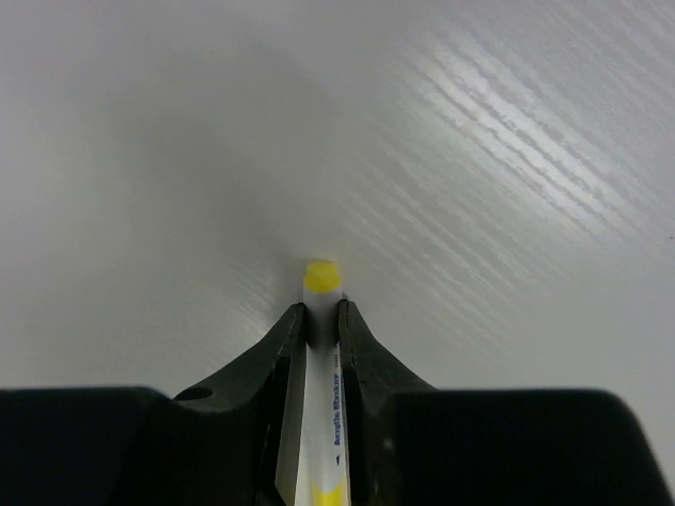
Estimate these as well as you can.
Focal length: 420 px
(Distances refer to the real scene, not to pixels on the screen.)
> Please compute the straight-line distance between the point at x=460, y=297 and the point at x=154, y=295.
approx 11.0cm
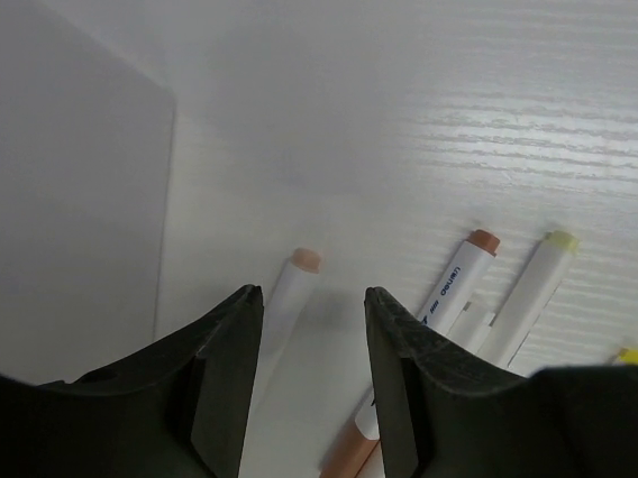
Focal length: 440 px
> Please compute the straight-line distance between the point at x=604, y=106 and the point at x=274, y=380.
approx 17.0cm
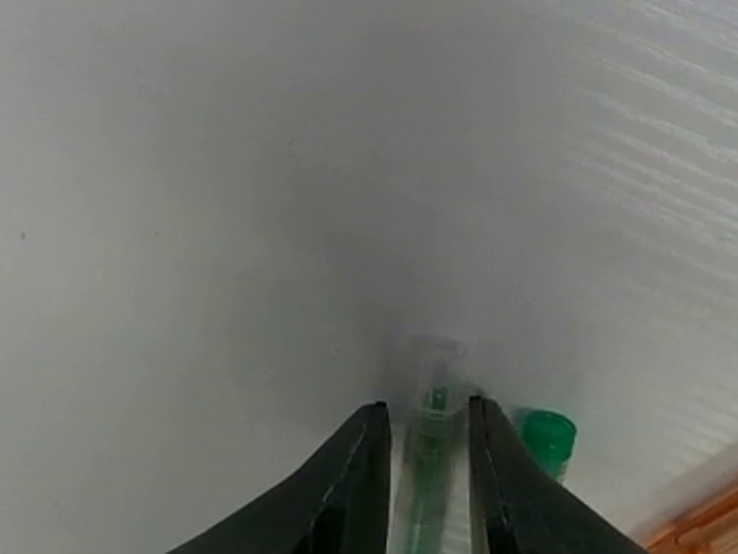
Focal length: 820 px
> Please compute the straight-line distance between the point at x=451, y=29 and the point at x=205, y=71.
approx 4.1cm
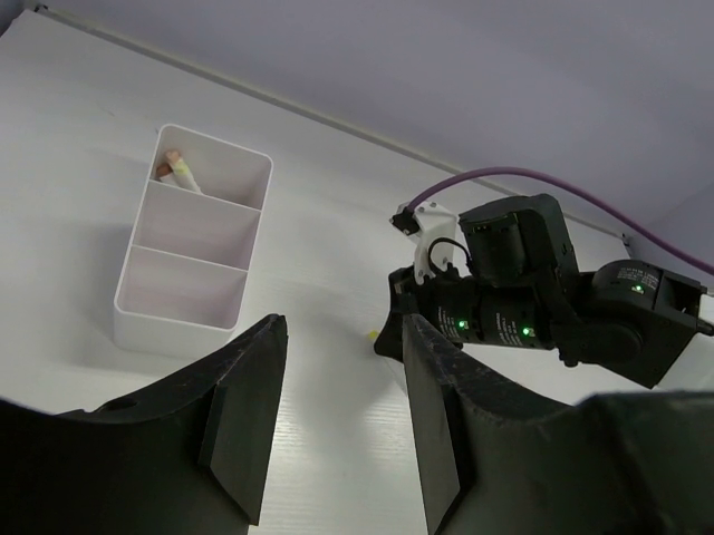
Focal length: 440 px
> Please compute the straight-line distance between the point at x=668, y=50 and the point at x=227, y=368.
approx 83.7cm
